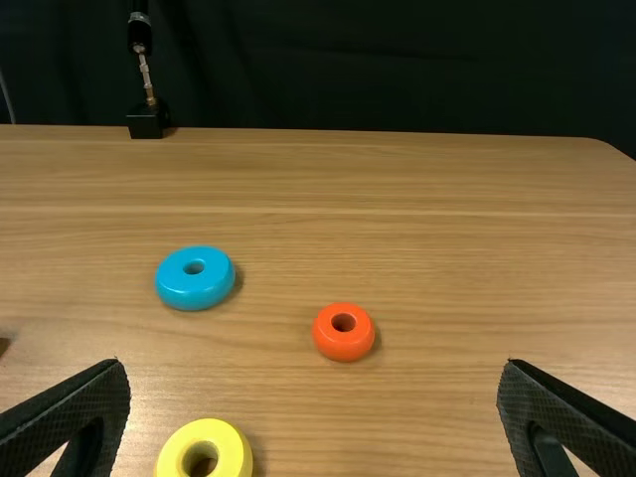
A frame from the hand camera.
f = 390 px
Which sits further from the lens, the surface at <281, 47> or the surface at <327, 167>? surface at <281, 47>
How distant is the surface at <509, 408> from the surface at <417, 427> (inches)? Digits only. 6
checking depth order, the surface at <132, 322> or the surface at <509, 408> nearer the camera? surface at <509, 408>
What's the straight distance from the surface at <327, 167> over to the surface at <473, 173> (inches)? Digits only. 7
At what distance from the camera does the surface at <417, 427> appear (inches)? Digits only. 9
Estimate the camera's range to the surface at <432, 268>. Give it in inches. Digits only. 14
What's the depth of the surface at <473, 173> in this frame (inches)? Digits only. 20
need distance the surface at <281, 47> to the surface at <432, 268>
Give it in inches. Digits only. 19
